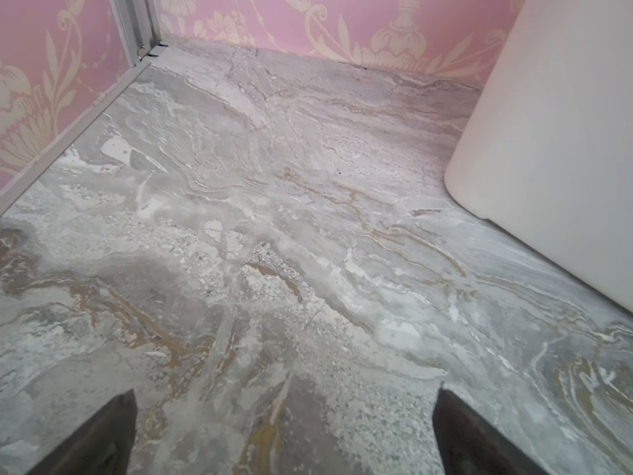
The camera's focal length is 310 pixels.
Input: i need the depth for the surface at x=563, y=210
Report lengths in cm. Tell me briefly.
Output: The surface at x=563, y=210 sits about 18.8 centimeters away.
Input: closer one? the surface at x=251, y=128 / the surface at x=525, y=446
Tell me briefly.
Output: Looks like the surface at x=525, y=446.
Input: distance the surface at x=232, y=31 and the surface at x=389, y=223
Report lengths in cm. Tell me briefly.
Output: Around 33.2 centimeters, point to point.
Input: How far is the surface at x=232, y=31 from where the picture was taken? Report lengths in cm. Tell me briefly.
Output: Maybe 38.2 centimeters.
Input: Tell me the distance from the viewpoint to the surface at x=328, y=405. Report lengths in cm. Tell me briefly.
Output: The depth is 14.3 centimeters.
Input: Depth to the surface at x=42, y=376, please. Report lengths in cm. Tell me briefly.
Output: Approximately 12.9 centimeters.
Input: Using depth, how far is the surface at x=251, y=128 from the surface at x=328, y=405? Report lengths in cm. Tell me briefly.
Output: It's about 20.8 centimeters.
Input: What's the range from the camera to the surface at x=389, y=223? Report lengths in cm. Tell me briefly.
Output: Around 21.6 centimeters.
